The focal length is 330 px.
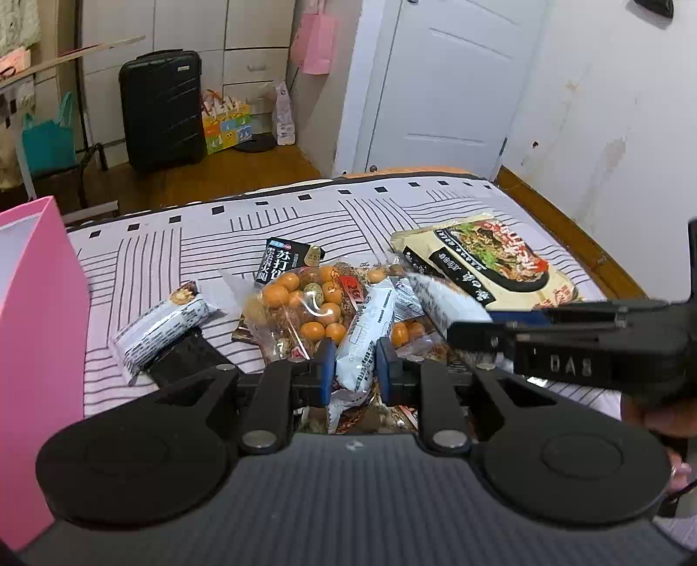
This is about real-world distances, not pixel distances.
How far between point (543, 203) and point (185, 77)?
5.913 ft

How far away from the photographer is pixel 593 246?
1.242 metres

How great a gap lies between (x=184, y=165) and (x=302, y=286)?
1.416 m

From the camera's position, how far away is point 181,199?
3.717 ft

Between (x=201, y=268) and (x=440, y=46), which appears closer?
(x=201, y=268)

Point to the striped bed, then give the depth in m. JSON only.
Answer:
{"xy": [283, 217], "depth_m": 0.375}

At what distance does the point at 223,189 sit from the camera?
1.230m

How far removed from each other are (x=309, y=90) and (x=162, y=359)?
1.440 metres

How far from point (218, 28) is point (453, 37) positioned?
3.507 ft

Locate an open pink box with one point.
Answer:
(39, 348)

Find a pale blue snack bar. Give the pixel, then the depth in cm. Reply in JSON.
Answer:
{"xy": [363, 335], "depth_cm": 16.1}

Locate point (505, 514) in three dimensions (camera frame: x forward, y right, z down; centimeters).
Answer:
(4.0, 2.6, 4.2)

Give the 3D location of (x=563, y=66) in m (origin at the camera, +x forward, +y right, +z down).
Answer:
(1.098, 1.027, -0.991)

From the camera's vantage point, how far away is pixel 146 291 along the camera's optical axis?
0.874 ft

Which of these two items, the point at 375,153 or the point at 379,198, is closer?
the point at 379,198

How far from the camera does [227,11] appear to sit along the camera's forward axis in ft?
3.546

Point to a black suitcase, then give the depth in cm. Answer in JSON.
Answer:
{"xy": [160, 109], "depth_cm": 107.0}

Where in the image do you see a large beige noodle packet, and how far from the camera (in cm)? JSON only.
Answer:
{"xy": [492, 265], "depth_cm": 29.3}

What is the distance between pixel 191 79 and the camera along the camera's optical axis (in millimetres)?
1065

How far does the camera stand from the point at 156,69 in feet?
3.078

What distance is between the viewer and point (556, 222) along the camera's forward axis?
142.4 centimetres

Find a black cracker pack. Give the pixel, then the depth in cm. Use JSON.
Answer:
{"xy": [283, 257], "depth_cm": 30.6}

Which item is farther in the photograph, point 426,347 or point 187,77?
point 187,77
